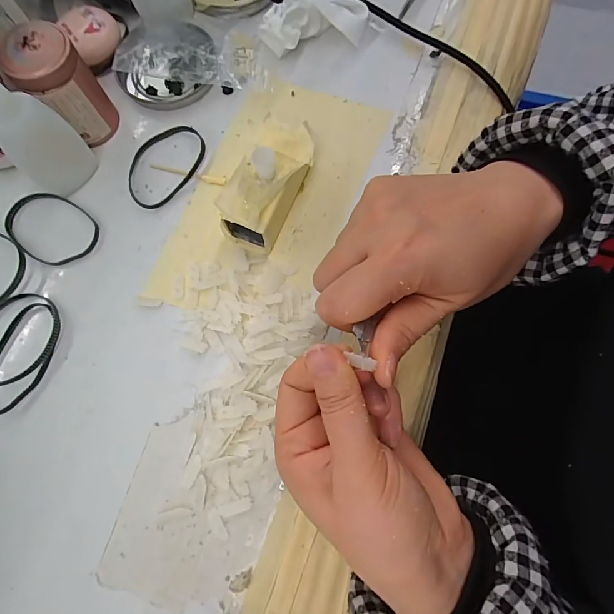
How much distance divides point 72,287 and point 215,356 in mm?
111

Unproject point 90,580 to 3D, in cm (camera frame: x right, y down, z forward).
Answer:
(-12.3, 15.5, 22.0)

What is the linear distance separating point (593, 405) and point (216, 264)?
11.11 inches

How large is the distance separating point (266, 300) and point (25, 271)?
0.549 ft

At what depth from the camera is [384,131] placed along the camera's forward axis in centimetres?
29.3

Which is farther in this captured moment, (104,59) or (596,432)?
(104,59)

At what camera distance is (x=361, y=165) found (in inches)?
11.26

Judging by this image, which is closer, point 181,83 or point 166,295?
point 166,295

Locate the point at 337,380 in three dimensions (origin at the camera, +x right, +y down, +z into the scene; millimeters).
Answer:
(13, 32, 168)

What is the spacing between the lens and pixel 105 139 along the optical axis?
295mm

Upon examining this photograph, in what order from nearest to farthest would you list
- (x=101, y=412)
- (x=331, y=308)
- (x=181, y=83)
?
(x=331, y=308), (x=101, y=412), (x=181, y=83)

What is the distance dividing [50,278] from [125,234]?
57mm

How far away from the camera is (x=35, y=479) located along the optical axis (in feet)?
0.772

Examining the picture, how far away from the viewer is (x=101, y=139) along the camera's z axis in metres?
0.293

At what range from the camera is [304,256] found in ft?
0.880

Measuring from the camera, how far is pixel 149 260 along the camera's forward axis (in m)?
0.270

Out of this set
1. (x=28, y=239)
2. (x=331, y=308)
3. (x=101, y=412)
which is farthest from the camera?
(x=28, y=239)

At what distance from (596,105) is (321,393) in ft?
0.851

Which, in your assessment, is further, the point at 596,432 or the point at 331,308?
the point at 596,432

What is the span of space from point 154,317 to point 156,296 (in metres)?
0.015

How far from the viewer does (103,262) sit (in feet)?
0.886

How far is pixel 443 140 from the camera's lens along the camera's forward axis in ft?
0.939

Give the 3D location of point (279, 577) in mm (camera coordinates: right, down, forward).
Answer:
(-15, 148, 212)
